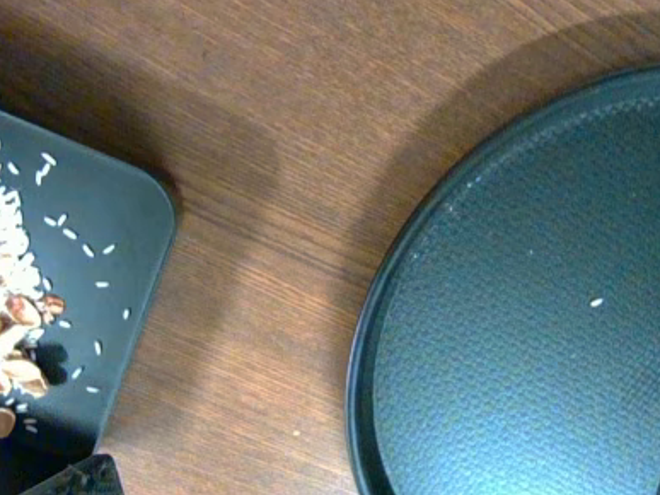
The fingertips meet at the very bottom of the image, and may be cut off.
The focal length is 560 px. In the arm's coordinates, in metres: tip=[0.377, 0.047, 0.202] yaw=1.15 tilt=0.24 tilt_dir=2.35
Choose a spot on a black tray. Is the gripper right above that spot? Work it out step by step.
Black tray: at (642, 255)
Spot straight below the gripper: (359, 259)
Offset right in the image ≈ 0.161 m
Offset up in the image ≈ 0.002 m
Image right, in the arm's axes = (cos(yaw), sin(yaw)) = (cos(1.15), sin(1.15)) = (0.408, 0.913)
Image up, in the arm's axes = (-sin(yaw), cos(yaw)) = (-0.913, 0.408)
Move = offset right * image right + offset up * image up = 0.161 * (0.408, 0.913) + 0.002 * (-0.913, 0.408) = (0.064, 0.148) m
New position = tip + move = (0.377, 0.047) + (0.064, 0.148) = (0.441, 0.195) m
Length of the move = sqrt(0.064^2 + 0.148^2) = 0.161 m
Lined up (within 0.02 m)? 0.161 >= 0.02, so no
